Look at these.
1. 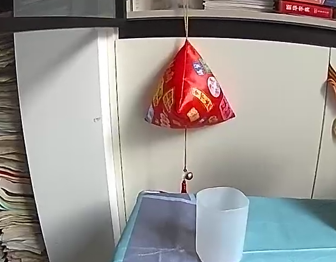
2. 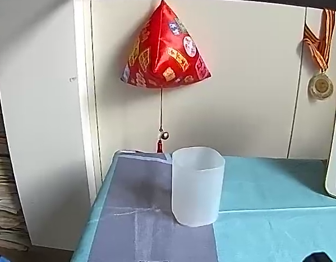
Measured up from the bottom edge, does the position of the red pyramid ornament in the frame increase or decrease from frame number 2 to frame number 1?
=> Decrease.
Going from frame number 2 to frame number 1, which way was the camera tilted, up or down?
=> Up.
